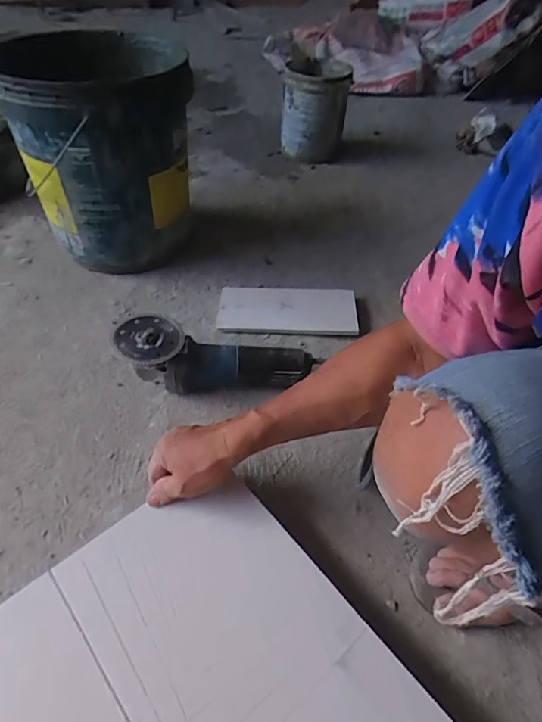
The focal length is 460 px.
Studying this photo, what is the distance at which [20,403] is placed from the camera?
2.119 feet

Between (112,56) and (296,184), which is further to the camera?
(296,184)

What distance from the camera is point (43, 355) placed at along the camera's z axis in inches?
27.99

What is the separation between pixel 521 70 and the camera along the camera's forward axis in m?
1.38

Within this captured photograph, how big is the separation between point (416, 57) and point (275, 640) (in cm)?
169.0

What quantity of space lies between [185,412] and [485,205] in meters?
0.48

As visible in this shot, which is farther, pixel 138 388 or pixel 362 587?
pixel 138 388

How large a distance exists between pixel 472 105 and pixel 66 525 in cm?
160.7

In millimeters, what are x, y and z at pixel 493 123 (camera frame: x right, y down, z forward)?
(597, -636, 1222)

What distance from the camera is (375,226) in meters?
1.01

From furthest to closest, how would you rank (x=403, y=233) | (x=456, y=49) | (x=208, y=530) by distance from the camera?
(x=456, y=49)
(x=403, y=233)
(x=208, y=530)

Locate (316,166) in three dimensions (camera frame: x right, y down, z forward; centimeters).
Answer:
(11.5, -48.9, 114.9)

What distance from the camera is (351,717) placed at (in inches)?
15.91

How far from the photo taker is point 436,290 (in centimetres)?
36.1

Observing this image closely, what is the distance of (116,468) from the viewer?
0.59 metres

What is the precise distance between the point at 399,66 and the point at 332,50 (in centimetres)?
24.4

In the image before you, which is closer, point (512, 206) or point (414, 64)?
point (512, 206)

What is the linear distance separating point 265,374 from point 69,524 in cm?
31.3

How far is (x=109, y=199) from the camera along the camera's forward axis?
2.400 ft

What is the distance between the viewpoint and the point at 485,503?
21.9 centimetres

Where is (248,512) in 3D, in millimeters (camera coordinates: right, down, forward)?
(-26, 176, 530)

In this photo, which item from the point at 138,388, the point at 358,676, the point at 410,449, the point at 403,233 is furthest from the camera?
the point at 403,233

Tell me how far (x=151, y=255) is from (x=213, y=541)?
54.2 centimetres
